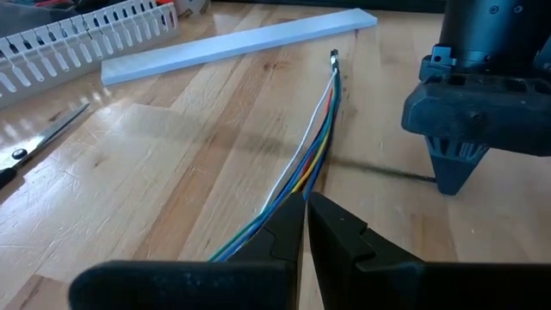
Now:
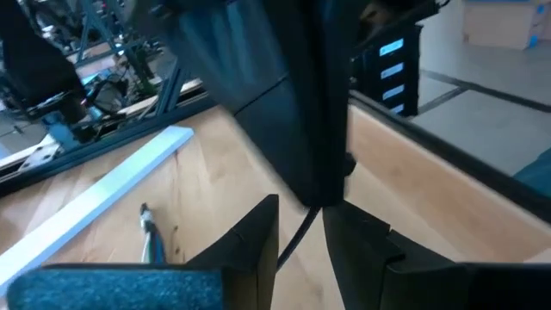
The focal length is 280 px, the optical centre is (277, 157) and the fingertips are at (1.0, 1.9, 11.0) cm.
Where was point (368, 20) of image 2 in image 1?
out of view
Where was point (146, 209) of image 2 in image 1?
[336, 54]
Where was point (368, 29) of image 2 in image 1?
out of view
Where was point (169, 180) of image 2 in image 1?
[347, 46]
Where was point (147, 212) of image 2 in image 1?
[337, 56]
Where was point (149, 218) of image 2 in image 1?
[337, 60]
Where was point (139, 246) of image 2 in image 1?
[325, 74]
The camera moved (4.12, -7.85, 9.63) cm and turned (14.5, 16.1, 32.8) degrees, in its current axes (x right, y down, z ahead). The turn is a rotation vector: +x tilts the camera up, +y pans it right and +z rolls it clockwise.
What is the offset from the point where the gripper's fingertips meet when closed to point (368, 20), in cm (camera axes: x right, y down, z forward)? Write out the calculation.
Same point in image 1: out of view, so can't triangulate
Estimated depth ≈ 14.0 cm
Right of the camera = (x − centre x) × depth ÷ focal length = (368 − 277) × 14.0 ÷ 280 = 4.5 cm
Down from the camera = (y − centre y) × depth ÷ focal length = (20 − 157) × 14.0 ÷ 280 = -6.8 cm
From the fingertips = (right, down, depth) − fingertips = (4.5, -6.8, 14.0) − (1.0, 1.9, 11.0) = (3.5, -8.7, 3.0) cm
Between the fingers? no
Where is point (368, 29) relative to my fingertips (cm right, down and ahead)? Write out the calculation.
Same point in image 1: out of view, so can't triangulate
Estimated depth ≈ 15.0 cm
Right of the camera = (x − centre x) × depth ÷ focal length = (368 − 277) × 15.0 ÷ 280 = 4.9 cm
Down from the camera = (y − centre y) × depth ÷ focal length = (29 − 157) × 15.0 ÷ 280 = -6.9 cm
From the fingertips = (right, down, depth) − fingertips = (4.9, -6.9, 15.0) − (1.0, 1.9, 11.0) = (3.9, -8.8, 4.0) cm
Between the fingers? no
